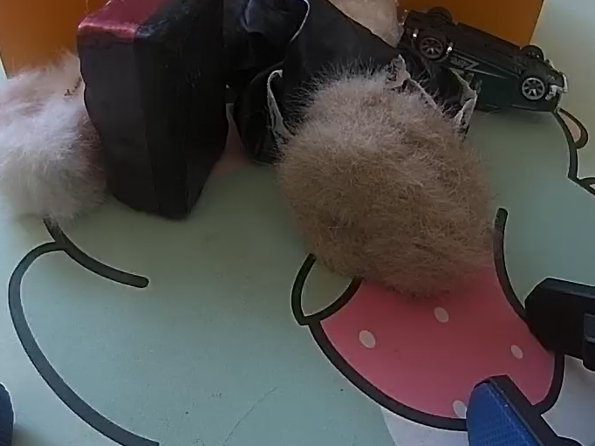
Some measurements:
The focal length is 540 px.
Q: Is `depth(the black toy car) - depth(the brown fur puff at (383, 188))` positive or negative?
a) positive b) negative
A: a
Q: If this scene were split into depth-ordered layers for compositing, would the layer for the brown fur puff sit below the layer for the black toy car?
a) no b) yes
A: a
Q: Does the left half of the photo contain less or more of the black toy car than the right half?
a) more b) less
A: b
Q: Suppose the image is mirrored across its horizontal midline. Is the black toy car then right or left of centre?
a) right b) left
A: a
Q: If pixel rows were numbered from the bottom of the photo upward, which of the brown fur puff or the black toy car would sit on a higher-numbered row?
a) the brown fur puff b) the black toy car
A: b
